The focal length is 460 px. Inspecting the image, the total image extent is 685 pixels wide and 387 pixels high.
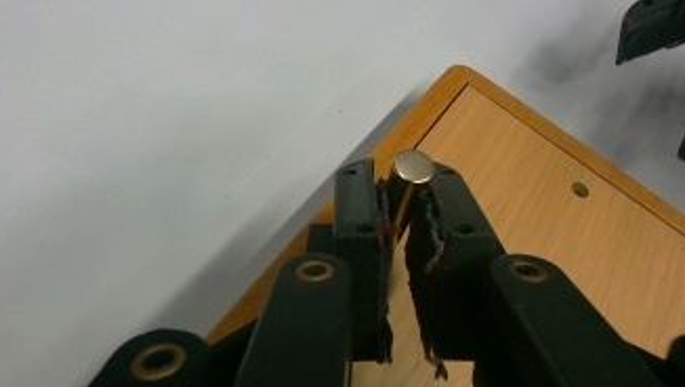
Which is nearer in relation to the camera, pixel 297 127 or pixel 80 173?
pixel 80 173

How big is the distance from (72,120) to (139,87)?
0.023 meters

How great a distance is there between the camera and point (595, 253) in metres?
0.133

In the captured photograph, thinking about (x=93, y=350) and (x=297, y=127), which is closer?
(x=93, y=350)

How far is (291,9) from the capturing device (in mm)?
184

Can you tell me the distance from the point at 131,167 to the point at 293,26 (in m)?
0.085

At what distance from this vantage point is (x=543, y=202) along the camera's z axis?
0.453 ft

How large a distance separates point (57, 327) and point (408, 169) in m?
0.092

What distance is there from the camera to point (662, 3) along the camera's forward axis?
0.154 metres

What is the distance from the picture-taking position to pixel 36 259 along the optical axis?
116 millimetres

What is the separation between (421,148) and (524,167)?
0.037m

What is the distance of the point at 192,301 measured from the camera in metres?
0.121

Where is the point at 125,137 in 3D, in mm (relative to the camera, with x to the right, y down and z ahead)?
(-66, -17, 139)

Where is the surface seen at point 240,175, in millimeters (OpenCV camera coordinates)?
(-31, -6, 142)

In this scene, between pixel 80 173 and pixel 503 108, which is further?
pixel 503 108

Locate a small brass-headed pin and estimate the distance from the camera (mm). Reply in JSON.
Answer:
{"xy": [412, 169], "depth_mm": 81}

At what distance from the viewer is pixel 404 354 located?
0.319 feet

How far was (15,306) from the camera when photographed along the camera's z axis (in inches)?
4.34
